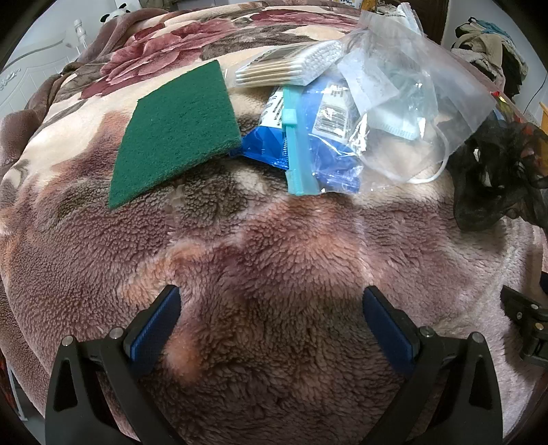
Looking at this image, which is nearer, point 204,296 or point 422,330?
point 422,330

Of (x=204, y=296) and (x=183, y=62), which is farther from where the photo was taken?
(x=183, y=62)

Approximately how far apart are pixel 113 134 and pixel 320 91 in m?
0.200

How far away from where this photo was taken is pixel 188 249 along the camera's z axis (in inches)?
4.09

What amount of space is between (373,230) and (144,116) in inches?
7.74

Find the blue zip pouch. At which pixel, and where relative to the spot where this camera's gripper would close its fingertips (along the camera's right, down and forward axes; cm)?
(308, 137), offset (1.9, -8.4, -2.5)

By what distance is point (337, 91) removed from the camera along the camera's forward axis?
0.398 ft

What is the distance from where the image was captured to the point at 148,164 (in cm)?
11.5

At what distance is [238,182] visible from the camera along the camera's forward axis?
0.382 feet

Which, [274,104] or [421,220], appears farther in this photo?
[274,104]

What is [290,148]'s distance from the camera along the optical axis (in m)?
0.100

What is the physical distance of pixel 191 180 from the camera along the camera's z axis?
0.118m

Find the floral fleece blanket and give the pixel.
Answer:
[274, 246]

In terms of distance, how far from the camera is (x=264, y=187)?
0.115 m

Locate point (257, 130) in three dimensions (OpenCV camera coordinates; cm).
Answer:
(-0.9, -5.8, 11.4)

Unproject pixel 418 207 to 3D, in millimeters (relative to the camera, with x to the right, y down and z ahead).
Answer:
(82, -12, 99)

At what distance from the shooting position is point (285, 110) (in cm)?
11.0

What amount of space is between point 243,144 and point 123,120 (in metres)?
0.170
